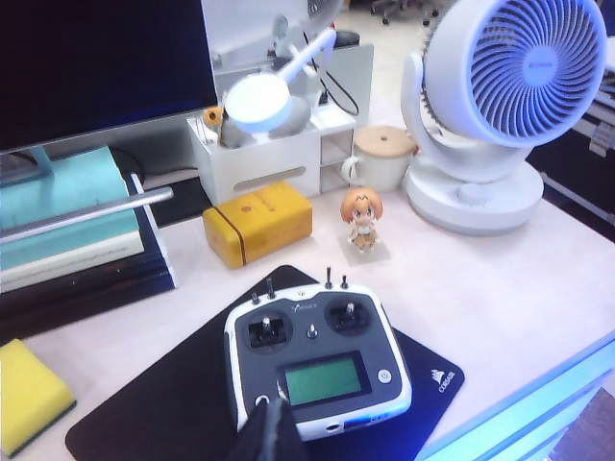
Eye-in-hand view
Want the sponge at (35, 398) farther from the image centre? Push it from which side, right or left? Right.
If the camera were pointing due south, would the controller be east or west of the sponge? West.
